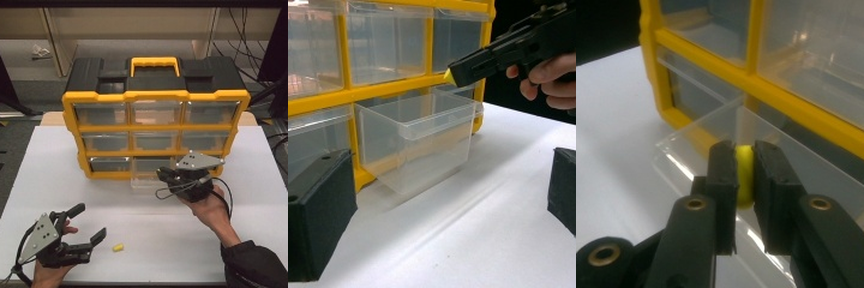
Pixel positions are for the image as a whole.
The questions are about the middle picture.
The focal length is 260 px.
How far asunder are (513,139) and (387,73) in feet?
0.919

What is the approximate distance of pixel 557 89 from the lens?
10.35 inches

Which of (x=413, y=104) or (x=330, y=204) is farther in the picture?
(x=413, y=104)

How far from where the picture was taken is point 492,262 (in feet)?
0.735

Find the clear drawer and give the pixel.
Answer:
(418,140)

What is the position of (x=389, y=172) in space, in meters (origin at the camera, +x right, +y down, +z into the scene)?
(-0.044, 0.029, 0.269)

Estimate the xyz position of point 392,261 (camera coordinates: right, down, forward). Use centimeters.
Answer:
(-3.3, 10.0, 22.2)

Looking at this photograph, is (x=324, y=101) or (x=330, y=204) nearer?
(x=330, y=204)

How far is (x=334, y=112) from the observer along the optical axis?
0.837 feet

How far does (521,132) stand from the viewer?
0.513 m

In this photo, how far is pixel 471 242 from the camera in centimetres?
24.4

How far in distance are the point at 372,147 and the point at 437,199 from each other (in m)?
0.096

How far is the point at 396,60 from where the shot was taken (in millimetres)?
305

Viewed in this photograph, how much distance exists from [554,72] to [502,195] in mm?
152

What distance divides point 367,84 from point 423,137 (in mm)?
92

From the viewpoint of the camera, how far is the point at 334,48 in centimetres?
24.5

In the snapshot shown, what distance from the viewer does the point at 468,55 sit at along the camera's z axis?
256 mm

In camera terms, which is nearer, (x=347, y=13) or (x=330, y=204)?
(x=330, y=204)
